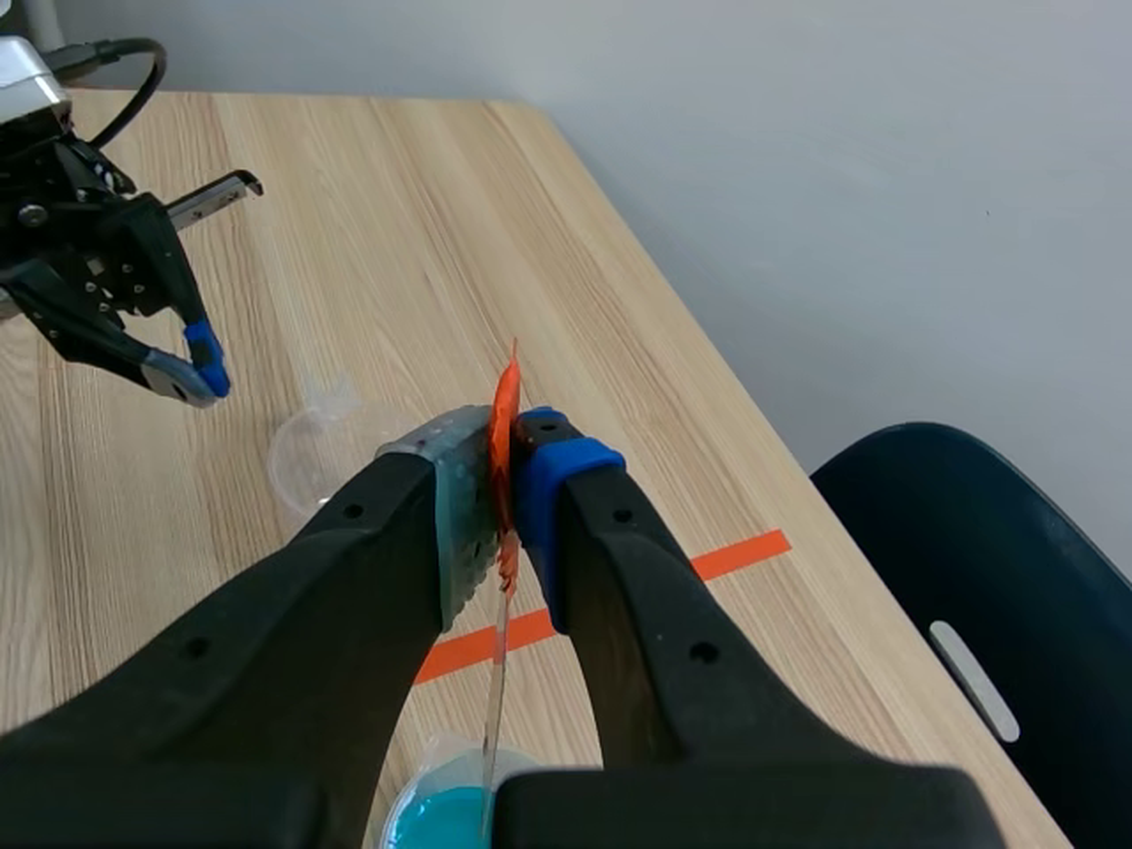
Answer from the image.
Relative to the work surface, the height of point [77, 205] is 23.2 centimeters.
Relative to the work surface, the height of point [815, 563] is 0.0 centimeters.
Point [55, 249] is 21.8 centimeters above the work surface.
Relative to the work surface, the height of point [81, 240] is 22.0 centimeters.
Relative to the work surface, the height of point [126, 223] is 22.9 centimeters.
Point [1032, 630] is 1.8 centimeters above the work surface.
